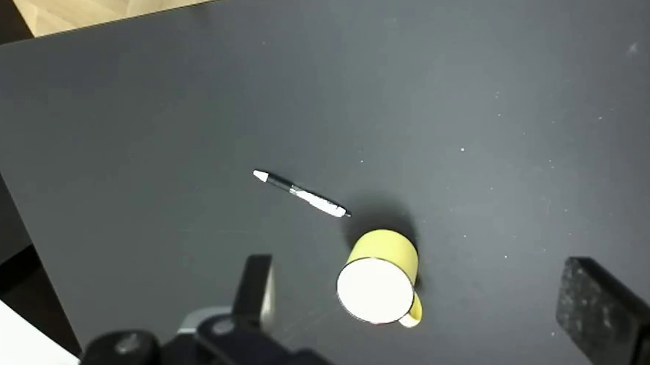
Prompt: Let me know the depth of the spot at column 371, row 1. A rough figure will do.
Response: 596 millimetres

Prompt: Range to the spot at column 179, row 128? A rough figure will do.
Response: 718 millimetres

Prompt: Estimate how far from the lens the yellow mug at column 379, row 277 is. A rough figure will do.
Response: 627 millimetres

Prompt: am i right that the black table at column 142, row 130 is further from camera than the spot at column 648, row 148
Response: Yes

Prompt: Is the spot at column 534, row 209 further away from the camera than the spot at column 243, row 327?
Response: Yes

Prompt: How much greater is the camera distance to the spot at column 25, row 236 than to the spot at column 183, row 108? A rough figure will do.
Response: 537 millimetres

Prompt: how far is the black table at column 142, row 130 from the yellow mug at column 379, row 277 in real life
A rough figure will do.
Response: 378 millimetres

